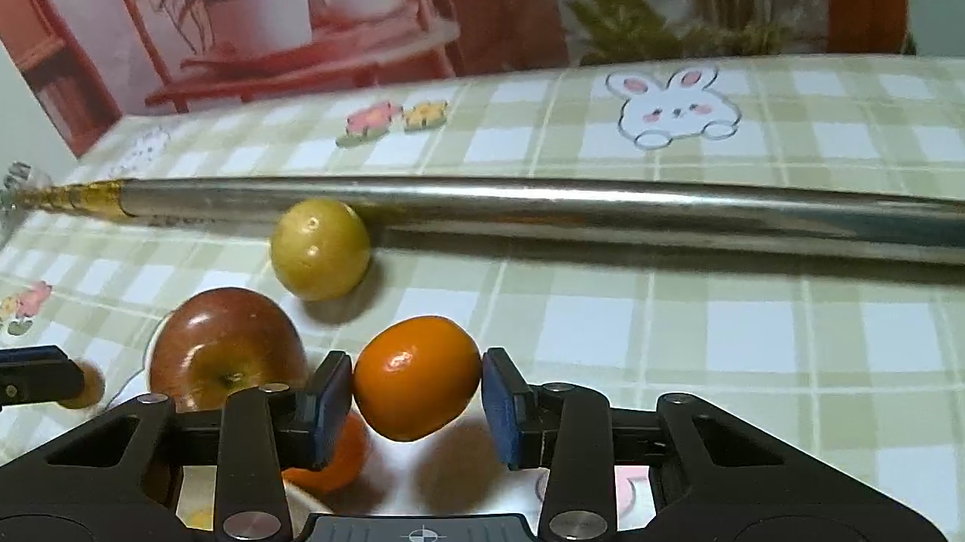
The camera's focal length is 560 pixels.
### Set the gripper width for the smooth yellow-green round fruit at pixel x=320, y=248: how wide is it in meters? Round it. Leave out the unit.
0.05

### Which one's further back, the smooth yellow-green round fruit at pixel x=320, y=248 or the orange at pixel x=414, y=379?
smooth yellow-green round fruit

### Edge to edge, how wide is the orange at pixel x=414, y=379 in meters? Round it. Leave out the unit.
0.04

